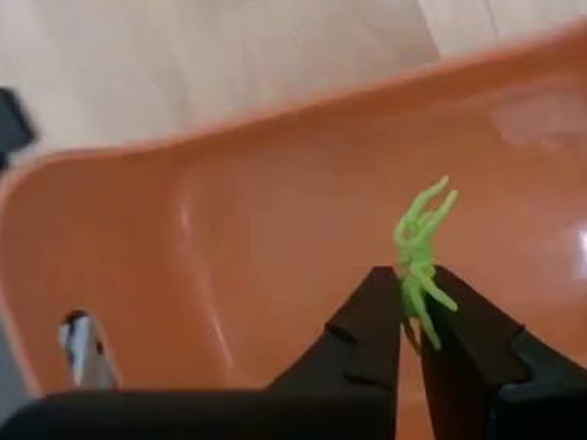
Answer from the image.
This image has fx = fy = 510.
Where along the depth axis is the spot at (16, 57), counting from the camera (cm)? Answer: 22.8 cm
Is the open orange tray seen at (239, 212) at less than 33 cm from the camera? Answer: Yes
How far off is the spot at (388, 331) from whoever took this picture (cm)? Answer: 7.4 cm
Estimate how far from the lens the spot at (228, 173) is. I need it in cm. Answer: 21.5 cm
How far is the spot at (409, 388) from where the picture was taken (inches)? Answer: 8.3 in
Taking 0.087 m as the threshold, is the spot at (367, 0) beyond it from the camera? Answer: Yes
